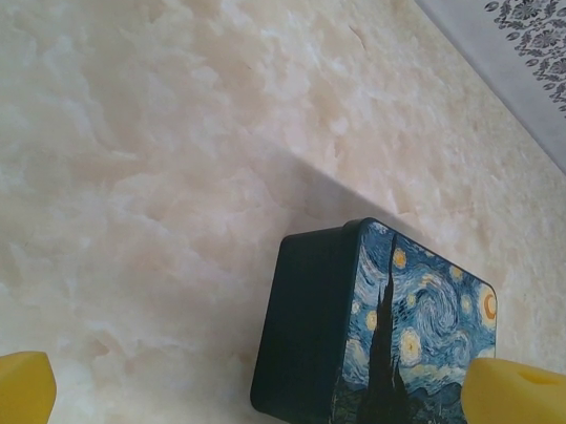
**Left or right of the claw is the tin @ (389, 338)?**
Right.

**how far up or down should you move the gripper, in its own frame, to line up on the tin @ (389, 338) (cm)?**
Down 9.5 centimetres.

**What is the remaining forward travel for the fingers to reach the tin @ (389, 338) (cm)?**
12.1 centimetres.

